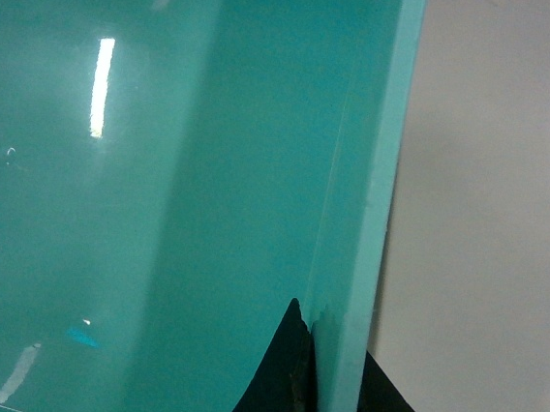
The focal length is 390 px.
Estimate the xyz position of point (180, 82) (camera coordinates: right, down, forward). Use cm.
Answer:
(-4.1, -5.4, 17.2)

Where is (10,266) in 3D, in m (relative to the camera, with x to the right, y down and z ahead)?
(-0.114, 0.026, 0.165)

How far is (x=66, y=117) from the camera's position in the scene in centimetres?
17.3

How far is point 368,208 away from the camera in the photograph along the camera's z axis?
66mm

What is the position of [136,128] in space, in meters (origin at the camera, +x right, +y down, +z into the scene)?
(-0.061, -0.034, 0.171)

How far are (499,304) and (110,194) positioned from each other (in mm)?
203

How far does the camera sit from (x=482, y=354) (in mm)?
199

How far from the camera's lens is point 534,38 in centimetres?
23.2

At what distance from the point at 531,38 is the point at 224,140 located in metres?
0.198

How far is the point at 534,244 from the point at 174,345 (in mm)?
195

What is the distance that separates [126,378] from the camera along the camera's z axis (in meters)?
0.156

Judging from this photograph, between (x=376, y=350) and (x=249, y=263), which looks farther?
(x=376, y=350)

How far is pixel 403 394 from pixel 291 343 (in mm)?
149

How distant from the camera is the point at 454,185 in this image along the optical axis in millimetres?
219

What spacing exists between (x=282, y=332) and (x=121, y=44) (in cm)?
15.3

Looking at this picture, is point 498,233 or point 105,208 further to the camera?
point 498,233

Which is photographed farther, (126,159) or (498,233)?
(498,233)

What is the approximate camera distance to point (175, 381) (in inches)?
6.06

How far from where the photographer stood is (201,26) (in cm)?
17.3

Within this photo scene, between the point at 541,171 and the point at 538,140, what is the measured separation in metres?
0.018

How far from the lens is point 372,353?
20.1 centimetres
